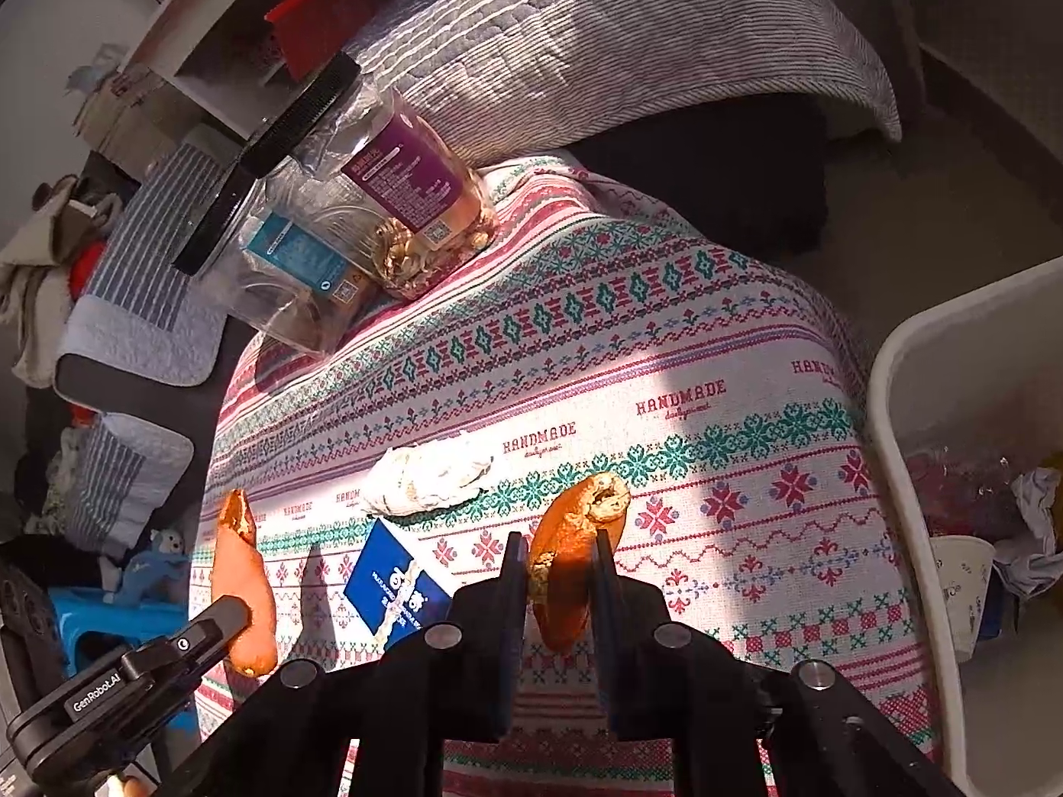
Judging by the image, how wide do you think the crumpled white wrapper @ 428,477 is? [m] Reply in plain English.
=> 0.034m
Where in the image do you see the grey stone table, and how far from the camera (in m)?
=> I don't see any grey stone table in this image.
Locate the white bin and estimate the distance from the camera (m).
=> 935,361, 0.162m
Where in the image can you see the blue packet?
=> 397,594
